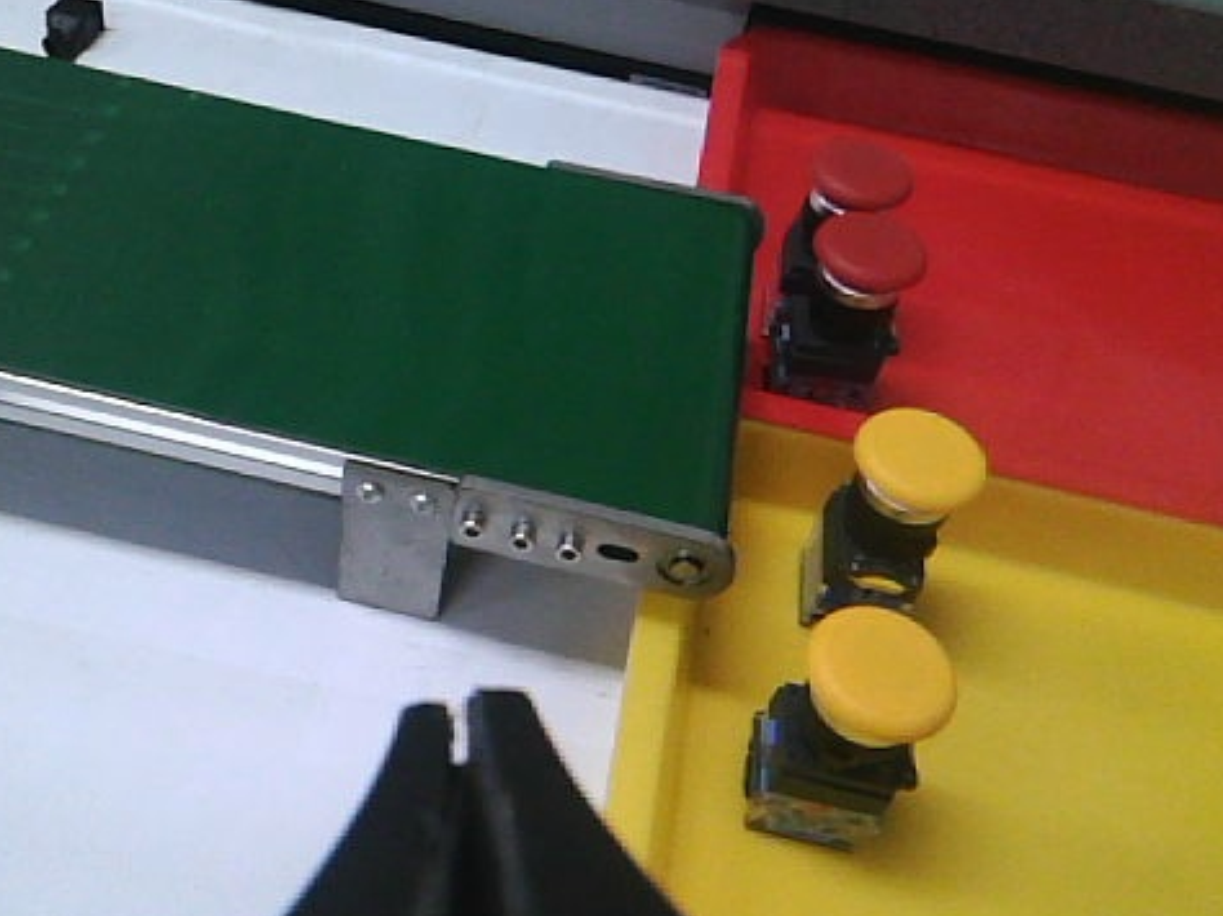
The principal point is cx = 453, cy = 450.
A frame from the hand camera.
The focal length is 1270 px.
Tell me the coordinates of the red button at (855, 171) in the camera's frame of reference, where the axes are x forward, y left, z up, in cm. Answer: (45.7, -14.4, 10.0)
